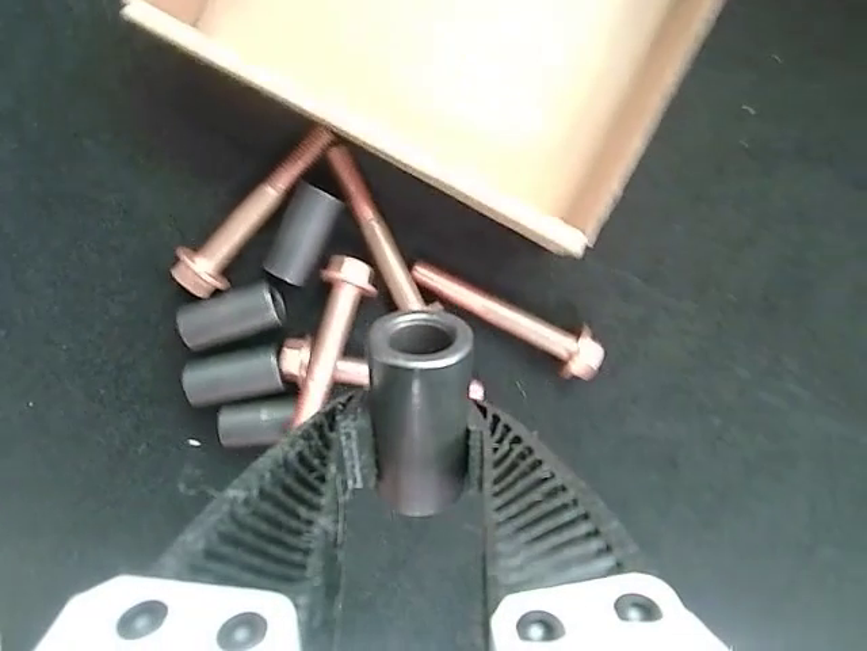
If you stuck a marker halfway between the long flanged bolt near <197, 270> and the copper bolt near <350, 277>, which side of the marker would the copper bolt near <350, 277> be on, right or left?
right
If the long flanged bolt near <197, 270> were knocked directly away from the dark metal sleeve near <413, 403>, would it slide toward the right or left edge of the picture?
left
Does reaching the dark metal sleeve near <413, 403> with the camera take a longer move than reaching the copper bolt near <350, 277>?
no
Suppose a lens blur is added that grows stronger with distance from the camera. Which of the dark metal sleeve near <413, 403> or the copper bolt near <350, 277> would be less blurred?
the dark metal sleeve
